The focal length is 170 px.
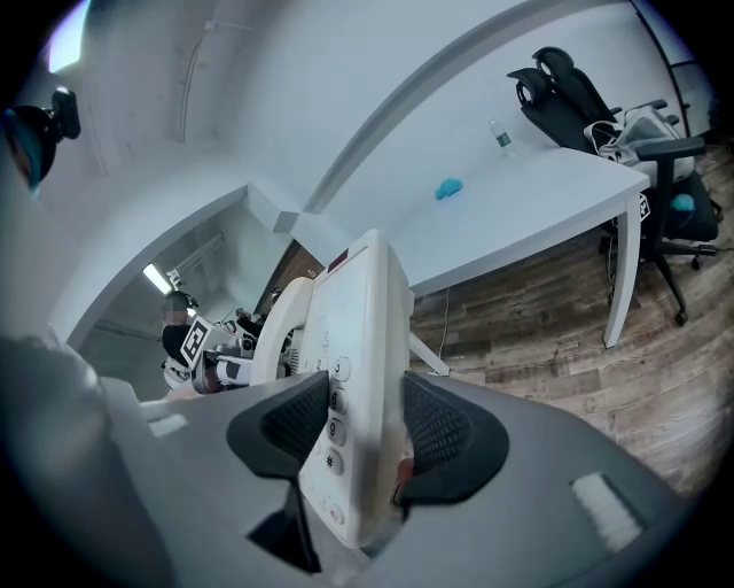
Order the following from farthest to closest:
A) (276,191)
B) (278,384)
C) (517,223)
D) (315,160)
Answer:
(276,191) → (315,160) → (517,223) → (278,384)

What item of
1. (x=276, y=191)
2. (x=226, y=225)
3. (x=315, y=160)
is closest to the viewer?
(x=315, y=160)

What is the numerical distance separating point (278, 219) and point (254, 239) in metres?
1.223

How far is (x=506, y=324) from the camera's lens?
891 millimetres

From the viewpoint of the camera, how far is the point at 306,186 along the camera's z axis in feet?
4.884

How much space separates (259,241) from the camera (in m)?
2.467

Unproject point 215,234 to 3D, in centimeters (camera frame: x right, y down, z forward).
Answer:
(-302.4, -110.4, 270.0)

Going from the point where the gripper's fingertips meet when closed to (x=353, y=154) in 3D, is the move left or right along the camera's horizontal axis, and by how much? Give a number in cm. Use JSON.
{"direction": "left", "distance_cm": 11.1}

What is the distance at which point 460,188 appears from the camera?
32.49 inches

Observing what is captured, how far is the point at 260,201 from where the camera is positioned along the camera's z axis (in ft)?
5.140

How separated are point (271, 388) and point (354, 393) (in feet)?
0.158

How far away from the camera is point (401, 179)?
4.123 feet

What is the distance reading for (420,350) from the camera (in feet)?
2.859

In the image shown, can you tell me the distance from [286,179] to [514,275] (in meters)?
2.214

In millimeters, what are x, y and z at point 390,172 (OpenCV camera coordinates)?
(187, -964, 1257)

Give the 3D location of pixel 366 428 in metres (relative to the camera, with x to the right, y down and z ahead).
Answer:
(-0.001, 0.080, 0.084)

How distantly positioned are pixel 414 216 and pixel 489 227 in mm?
779

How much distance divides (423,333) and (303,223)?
1.654 m

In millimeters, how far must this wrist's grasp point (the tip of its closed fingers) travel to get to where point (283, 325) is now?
86

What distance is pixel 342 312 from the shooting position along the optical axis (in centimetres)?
12.5

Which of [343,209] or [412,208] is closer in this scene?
[412,208]

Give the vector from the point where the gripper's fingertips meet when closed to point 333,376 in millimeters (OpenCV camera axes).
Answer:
(-17, 6, 6)

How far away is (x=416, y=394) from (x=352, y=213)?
5.877 feet

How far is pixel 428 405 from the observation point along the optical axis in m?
0.078

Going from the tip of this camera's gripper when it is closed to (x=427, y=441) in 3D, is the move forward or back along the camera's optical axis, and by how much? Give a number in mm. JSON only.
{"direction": "back", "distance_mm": 34}

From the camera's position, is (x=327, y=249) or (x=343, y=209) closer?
(x=343, y=209)
